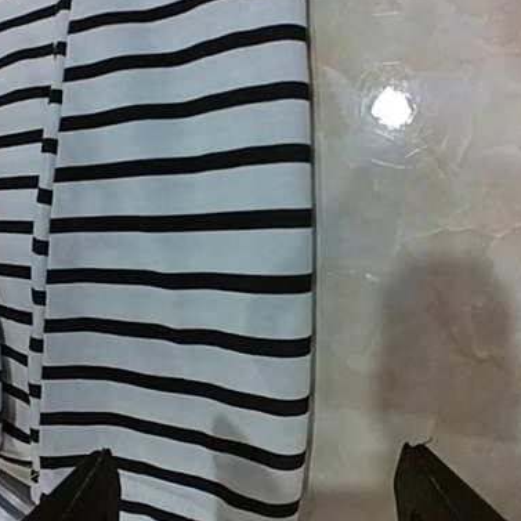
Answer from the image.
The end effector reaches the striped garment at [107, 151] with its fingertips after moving 2.0 inches to the left, 1.8 inches up and 3.7 inches forward.
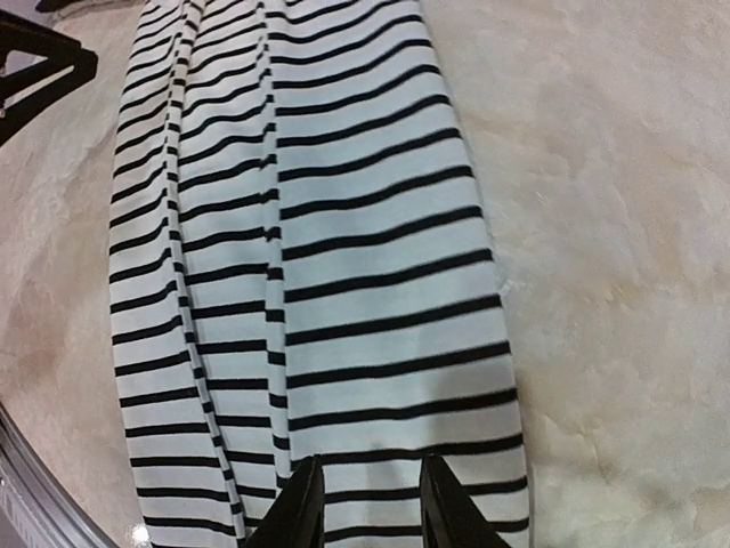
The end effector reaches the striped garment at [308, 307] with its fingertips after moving 1.0 inches to the left, 0.1 inches up and 3.4 inches forward.
